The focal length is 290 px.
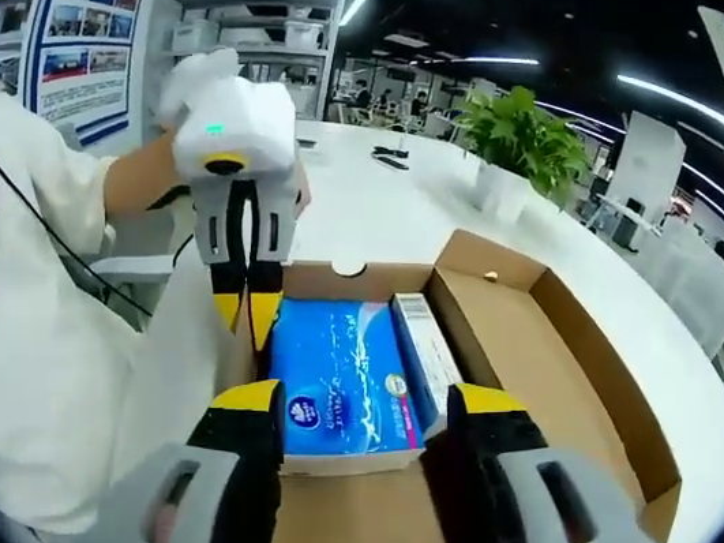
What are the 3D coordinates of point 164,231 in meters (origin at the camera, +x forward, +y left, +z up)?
(0.891, 0.746, 0.144)

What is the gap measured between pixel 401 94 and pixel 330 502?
599.5cm

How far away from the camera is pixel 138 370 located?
19.2cm

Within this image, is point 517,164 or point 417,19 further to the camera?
point 417,19

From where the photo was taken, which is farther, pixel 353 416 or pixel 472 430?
pixel 353 416

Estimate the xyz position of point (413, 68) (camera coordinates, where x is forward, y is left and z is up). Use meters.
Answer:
(4.683, -1.068, 4.068)

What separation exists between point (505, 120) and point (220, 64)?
58.7 cm

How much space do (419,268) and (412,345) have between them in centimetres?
6.9

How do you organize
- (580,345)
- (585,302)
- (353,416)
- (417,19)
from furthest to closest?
(417,19) > (585,302) > (580,345) > (353,416)

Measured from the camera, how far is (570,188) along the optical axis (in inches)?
20.43

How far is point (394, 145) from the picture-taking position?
116.7cm

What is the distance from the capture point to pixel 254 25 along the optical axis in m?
2.066

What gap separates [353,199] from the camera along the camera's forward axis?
1.877ft

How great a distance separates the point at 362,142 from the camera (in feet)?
3.582

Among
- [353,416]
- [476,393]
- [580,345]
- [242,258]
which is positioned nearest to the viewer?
[476,393]

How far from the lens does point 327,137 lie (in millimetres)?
1087

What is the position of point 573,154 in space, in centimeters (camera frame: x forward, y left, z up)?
(47.2, -47.2, 25.2)

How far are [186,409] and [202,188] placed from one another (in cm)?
17.4

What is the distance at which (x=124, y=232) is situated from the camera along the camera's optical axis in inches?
30.79

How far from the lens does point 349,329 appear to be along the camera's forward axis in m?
0.213

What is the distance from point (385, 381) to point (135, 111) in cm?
244.7

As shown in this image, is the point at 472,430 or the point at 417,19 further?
the point at 417,19

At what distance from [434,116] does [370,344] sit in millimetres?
5491
